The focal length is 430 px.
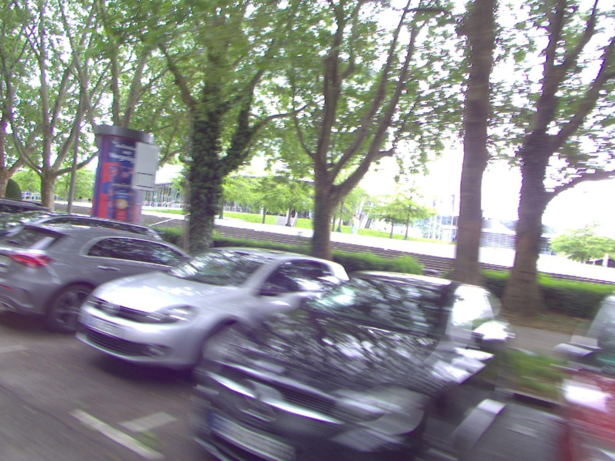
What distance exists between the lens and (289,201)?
164 ft

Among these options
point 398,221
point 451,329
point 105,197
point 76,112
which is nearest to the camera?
point 451,329

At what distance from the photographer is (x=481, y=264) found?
6.47m

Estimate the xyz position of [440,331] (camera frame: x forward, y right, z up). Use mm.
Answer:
(4260, 1370, -999)

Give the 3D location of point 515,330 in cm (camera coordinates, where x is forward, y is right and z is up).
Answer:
(1050, 531, -245)

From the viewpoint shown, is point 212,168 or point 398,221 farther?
point 398,221

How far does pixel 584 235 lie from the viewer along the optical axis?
6694cm

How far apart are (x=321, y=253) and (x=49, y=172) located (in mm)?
21079

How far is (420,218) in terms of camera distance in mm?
46193

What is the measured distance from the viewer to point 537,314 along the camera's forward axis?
12.0m

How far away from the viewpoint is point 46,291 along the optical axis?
5.57m

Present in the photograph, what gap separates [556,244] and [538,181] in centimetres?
7214

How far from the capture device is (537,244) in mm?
12242

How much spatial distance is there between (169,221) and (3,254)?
35.0 m

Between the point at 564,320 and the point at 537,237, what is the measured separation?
239 centimetres

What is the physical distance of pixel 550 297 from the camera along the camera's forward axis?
43.9 ft

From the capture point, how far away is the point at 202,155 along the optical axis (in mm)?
19828

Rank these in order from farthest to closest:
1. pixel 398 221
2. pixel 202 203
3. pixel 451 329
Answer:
pixel 398 221 > pixel 202 203 > pixel 451 329

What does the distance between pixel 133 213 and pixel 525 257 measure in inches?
447

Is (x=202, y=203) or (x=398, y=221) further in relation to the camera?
(x=398, y=221)

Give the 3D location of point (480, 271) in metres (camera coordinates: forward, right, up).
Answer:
(6.44, 2.68, -0.62)

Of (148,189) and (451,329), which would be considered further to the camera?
(148,189)

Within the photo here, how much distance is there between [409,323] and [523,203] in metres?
9.58
